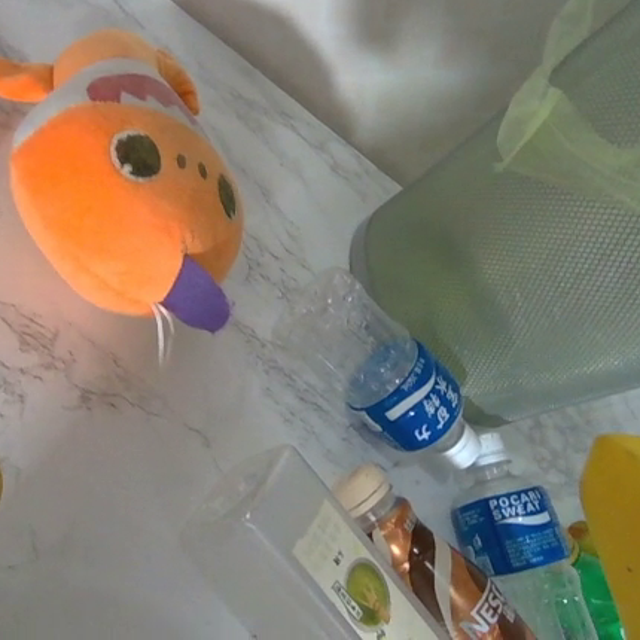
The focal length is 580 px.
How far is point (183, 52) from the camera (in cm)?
45.9
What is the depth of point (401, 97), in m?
0.542
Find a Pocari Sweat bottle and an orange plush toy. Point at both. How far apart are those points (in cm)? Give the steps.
Pocari Sweat bottle: pixel (363, 357), depth ≈ 34.9 cm
Orange plush toy: pixel (125, 192), depth ≈ 23.7 cm
Gap in the image plane ≈ 13.9 cm
Depth gap = 34.9 − 23.7 = 11.2 cm
Straight-line distance = √(gap in the image plane² + depth gap²) = √(13.9² + 11.2²) = 17.9 cm
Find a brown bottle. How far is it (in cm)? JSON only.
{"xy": [462, 599], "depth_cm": 30.8}
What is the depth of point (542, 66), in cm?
37.0
